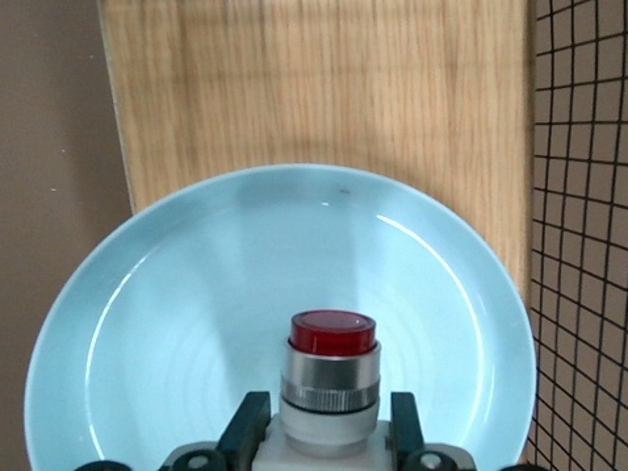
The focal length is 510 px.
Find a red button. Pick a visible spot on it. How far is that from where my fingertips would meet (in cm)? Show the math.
Where the fingertips would meet: at (328, 439), depth ≈ 16.4 cm
Red button: at (325, 332), depth ≈ 13.3 cm
Ahead = object depth - fingertip depth = 13.3 - 16.4 = -3.1 cm
Right of the fingertips ≈ 0.1 cm
Down from the fingertips ≈ -4.0 cm
Straight-line distance = √(ahead² + right² + down²) = √((-3.1)² + 0.1² + (-4.0)²) = 5.1 cm
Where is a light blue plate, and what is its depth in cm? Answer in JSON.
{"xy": [167, 325], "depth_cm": 18.7}
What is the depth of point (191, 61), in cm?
17.1
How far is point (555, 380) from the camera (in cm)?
41.3
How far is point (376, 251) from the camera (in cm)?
19.3
